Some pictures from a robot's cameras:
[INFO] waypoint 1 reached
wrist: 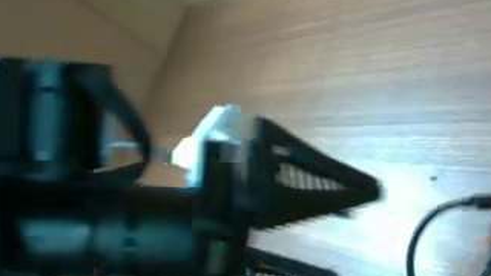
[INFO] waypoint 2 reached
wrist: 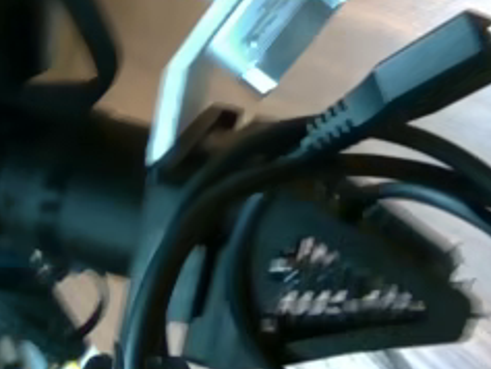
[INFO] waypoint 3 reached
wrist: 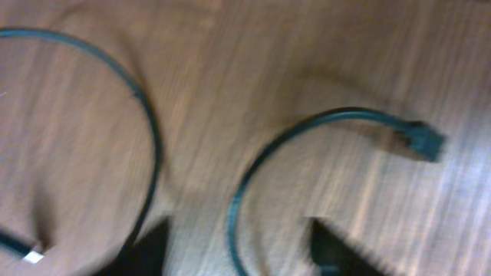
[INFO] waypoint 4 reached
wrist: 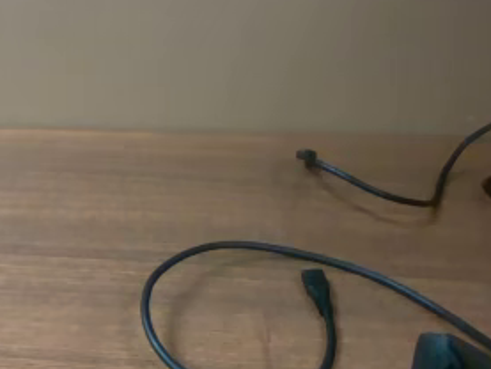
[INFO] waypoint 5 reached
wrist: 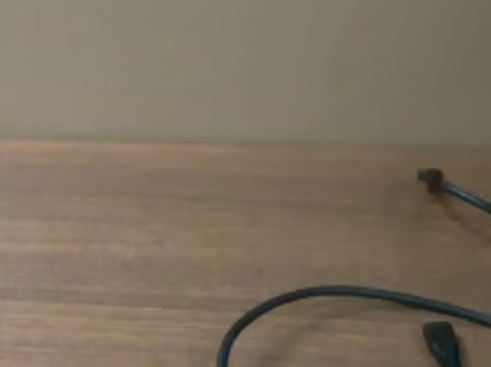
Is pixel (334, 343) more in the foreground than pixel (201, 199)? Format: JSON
{"result": true}
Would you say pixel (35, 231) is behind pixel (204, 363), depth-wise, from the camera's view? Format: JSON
{"result": true}
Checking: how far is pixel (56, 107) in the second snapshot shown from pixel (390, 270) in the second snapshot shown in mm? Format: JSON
{"result_mm": 119}
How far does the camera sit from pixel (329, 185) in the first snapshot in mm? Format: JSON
{"result_mm": 277}
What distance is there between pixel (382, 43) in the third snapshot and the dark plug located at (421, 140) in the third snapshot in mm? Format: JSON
{"result_mm": 58}
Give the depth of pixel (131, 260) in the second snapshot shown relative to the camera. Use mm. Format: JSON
{"result_mm": 216}
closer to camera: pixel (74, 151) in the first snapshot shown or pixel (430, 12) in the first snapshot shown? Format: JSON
{"result": "pixel (74, 151) in the first snapshot shown"}
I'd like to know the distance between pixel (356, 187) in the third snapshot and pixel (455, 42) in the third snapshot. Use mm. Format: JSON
{"result_mm": 95}
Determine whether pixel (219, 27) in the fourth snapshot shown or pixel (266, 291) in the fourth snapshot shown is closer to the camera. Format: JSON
{"result": "pixel (266, 291) in the fourth snapshot shown"}
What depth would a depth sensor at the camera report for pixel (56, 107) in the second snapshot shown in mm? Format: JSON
{"result_mm": 224}
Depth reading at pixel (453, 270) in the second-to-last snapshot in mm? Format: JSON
{"result_mm": 451}
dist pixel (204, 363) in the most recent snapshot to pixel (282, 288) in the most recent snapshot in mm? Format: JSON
{"result_mm": 82}
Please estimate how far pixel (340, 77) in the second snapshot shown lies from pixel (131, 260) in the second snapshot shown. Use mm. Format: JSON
{"result_mm": 332}
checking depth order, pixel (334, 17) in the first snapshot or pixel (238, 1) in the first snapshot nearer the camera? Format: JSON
{"result": "pixel (334, 17) in the first snapshot"}
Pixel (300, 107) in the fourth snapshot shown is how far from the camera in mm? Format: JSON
{"result_mm": 639}
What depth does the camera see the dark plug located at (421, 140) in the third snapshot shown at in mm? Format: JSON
{"result_mm": 129}
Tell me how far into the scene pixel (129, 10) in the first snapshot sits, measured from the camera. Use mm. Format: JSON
{"result_mm": 937}
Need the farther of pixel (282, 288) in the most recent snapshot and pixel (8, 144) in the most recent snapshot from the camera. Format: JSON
{"result": "pixel (8, 144) in the most recent snapshot"}
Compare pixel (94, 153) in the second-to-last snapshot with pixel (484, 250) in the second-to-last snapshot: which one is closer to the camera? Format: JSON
{"result": "pixel (484, 250) in the second-to-last snapshot"}
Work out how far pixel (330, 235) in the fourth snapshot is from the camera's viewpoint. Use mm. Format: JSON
{"result_mm": 478}
